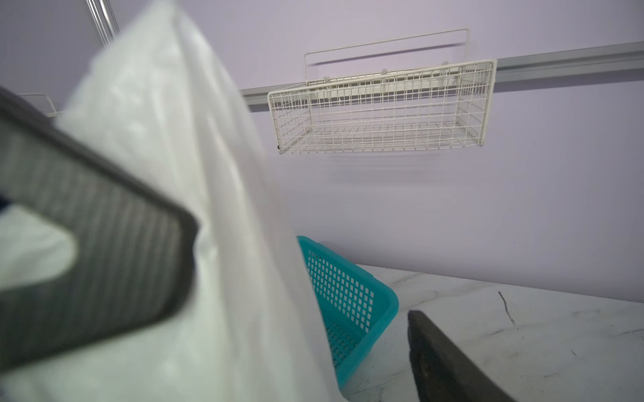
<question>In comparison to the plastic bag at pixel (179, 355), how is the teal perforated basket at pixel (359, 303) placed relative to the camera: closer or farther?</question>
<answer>farther</answer>
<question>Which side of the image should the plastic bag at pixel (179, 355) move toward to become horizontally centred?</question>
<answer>right</answer>
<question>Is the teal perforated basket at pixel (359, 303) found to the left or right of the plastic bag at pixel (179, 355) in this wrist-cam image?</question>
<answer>right</answer>
